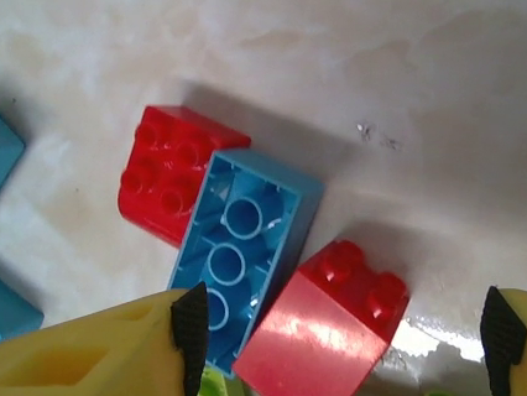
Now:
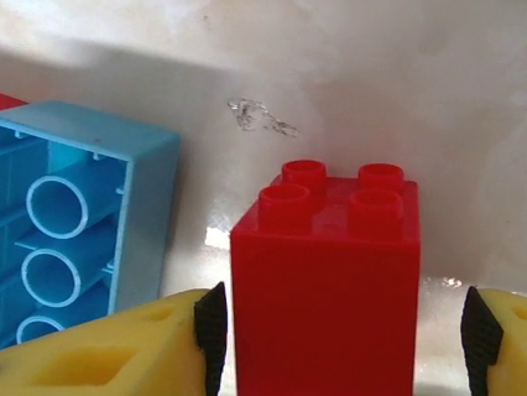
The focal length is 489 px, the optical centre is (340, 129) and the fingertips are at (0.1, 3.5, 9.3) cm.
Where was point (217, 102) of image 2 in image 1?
[348, 124]
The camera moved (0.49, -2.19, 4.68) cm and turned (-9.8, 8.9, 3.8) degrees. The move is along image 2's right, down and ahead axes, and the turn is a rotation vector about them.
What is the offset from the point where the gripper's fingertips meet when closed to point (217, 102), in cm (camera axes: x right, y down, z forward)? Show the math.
In image 1: (348, 124)
Lens distortion: small
With the camera's turn undone = (348, 124) rotated by (9.8, -8.9, -3.8) degrees = (268, 41)
Shift in y = 41 − 102 = -61 px
Pixels from centre = 41 − 129 = -88 px
Depth = (focal length × move down − pixels from centre × move ahead) ÷ shift = (489 × (-2.19) − (-88) × 4.68) ÷ (-61) = (-1070.91 − (-411.84)) ÷ (-61) = -659.07 ÷ (-61) = 10.8 cm
Right of the camera = (x − centre x) × depth ÷ focal length = (217 − 340) × 10.8 ÷ 489 = -2.7 cm
Down from the camera = (y − centre y) × depth ÷ focal length = (102 − 129) × 10.8 ÷ 489 = -0.6 cm
From the fingertips = (right, down, depth) − fingertips = (-2.7, -0.6, 10.8) − (0.1, 3.5, 9.3) = (-2.8, -4.1, 1.5) cm
Would closing now pinch that exact spot? no
